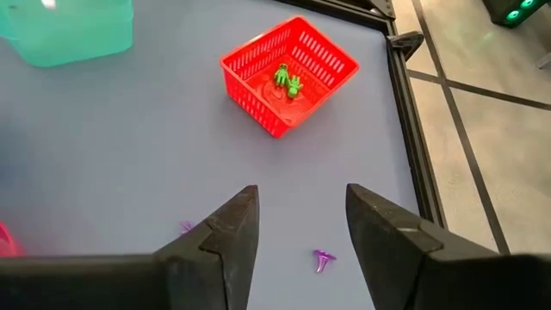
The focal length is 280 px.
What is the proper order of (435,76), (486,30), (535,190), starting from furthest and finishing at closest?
1. (486,30)
2. (435,76)
3. (535,190)

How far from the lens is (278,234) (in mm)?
293

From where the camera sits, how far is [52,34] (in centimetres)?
27.8

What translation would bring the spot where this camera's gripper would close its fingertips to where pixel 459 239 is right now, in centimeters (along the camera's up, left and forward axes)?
(-0.1, -3.2, -4.6)

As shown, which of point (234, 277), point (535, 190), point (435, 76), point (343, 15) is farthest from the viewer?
point (435, 76)

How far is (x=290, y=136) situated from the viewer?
13.97 inches

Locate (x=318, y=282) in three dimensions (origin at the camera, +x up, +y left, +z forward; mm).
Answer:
(-130, -46, 282)

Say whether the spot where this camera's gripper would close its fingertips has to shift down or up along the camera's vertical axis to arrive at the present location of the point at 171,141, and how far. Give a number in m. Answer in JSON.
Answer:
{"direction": "up", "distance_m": 0.032}

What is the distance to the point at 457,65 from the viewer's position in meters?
2.15

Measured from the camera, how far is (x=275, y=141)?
0.35 meters

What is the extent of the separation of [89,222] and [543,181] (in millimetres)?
2457

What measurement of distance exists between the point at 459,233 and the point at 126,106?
1.62 m

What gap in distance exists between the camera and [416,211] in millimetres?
354

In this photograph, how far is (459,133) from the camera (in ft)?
5.83

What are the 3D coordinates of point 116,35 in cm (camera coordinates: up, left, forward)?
(13.6, 18.1, 31.9)

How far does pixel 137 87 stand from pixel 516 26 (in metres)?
3.66

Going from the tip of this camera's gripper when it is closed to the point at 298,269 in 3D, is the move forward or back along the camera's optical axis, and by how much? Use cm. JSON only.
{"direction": "forward", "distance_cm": 17.4}

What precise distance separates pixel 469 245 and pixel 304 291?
24.3cm

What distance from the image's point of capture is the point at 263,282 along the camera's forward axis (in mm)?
269

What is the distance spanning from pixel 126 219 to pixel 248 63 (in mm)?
222

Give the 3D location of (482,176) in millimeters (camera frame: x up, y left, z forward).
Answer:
(-137, -1245, 1645)

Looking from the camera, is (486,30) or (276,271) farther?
(486,30)

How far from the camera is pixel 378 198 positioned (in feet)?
0.29

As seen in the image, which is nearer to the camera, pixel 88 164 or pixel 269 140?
pixel 88 164

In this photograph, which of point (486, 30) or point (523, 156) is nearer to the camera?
point (523, 156)

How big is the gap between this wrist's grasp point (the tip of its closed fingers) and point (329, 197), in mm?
231

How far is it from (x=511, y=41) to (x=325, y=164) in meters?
3.29
